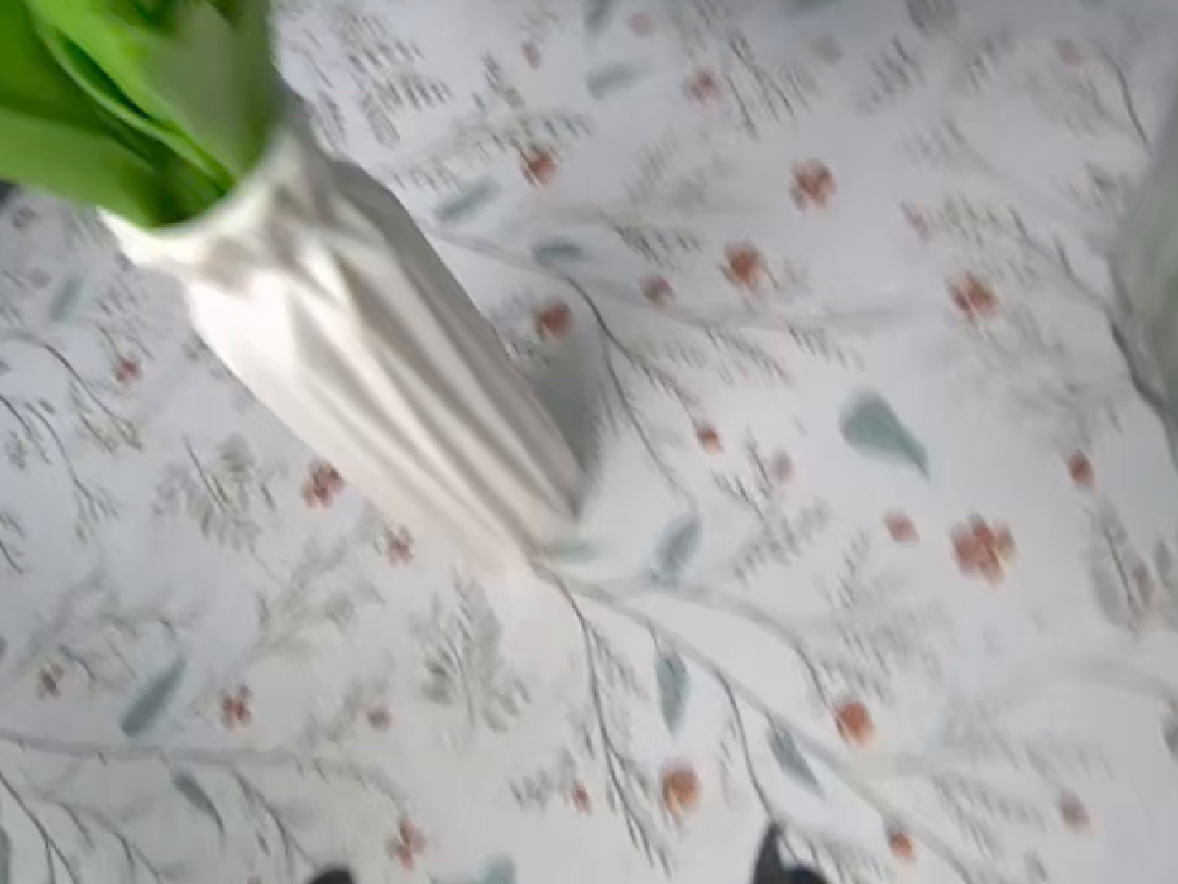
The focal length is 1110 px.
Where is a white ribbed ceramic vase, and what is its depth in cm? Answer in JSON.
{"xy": [321, 298], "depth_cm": 26.0}
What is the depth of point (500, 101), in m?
0.50
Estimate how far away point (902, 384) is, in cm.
36.4
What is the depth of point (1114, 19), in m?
0.41
